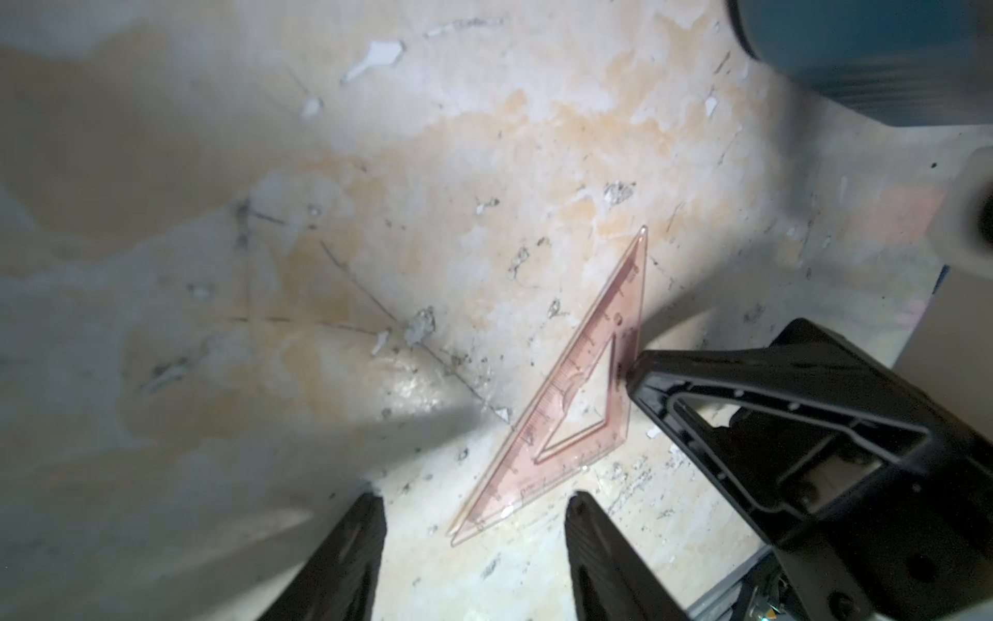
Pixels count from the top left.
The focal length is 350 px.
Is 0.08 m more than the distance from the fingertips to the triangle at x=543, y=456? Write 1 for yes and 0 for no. 1
